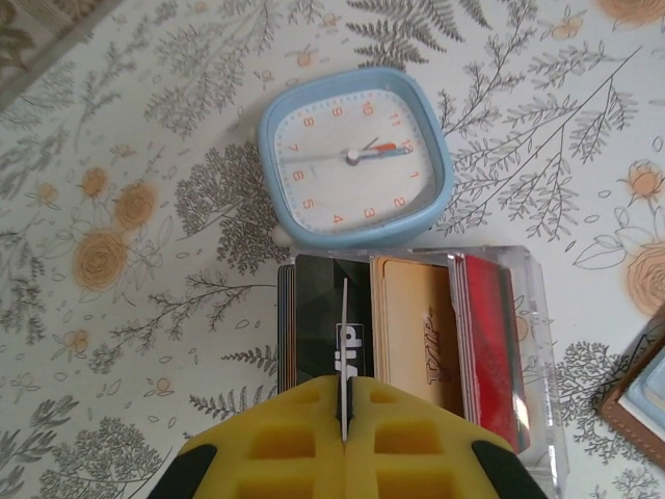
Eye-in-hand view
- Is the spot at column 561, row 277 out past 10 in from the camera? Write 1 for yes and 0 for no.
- 0
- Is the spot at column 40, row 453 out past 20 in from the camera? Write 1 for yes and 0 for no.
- 0
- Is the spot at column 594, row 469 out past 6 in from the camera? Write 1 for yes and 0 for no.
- 1
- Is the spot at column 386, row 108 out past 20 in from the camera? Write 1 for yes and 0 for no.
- 0
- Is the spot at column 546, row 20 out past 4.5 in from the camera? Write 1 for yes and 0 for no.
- 1
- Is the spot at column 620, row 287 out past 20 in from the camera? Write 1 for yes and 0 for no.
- 0
